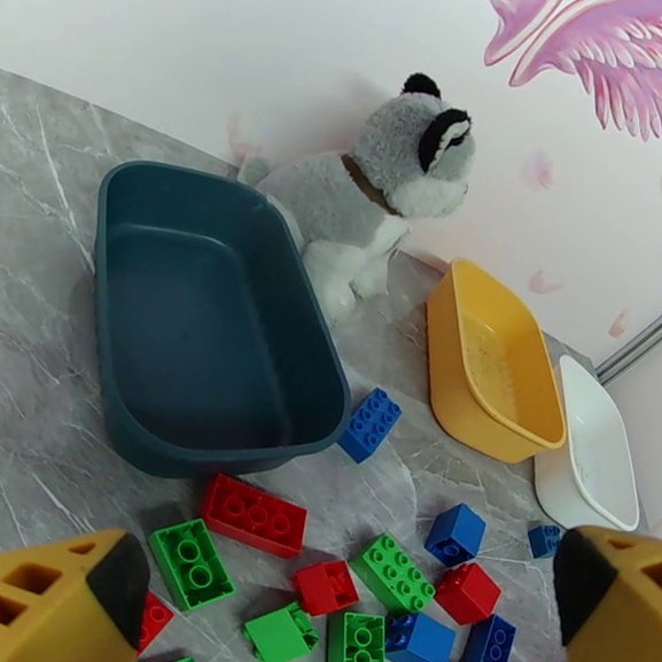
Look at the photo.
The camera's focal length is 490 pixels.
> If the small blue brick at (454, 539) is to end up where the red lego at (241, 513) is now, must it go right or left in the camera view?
left
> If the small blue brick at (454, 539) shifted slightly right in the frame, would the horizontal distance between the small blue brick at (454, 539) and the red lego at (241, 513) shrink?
no
